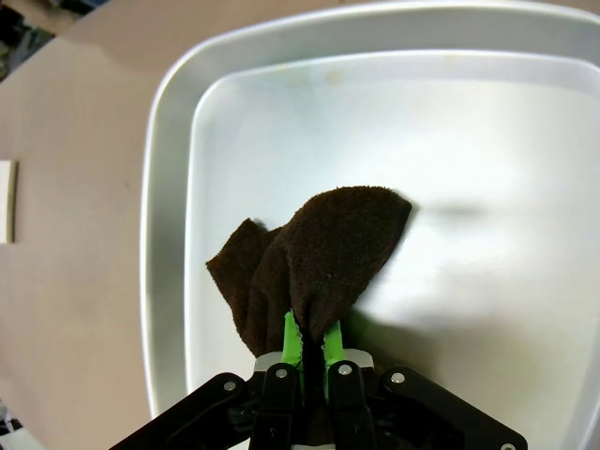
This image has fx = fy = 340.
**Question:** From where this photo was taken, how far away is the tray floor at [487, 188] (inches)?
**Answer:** Close to 5.8 in.

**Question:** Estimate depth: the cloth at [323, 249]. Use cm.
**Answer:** 13.9 cm.

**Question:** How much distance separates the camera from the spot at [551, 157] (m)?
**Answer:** Its depth is about 0.133 m.

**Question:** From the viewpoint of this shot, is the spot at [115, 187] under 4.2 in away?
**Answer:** Nope.

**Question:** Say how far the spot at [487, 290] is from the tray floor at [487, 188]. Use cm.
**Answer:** About 4.9 cm apart.

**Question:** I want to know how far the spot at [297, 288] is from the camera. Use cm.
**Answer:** The spot at [297, 288] sits about 13.5 cm away.

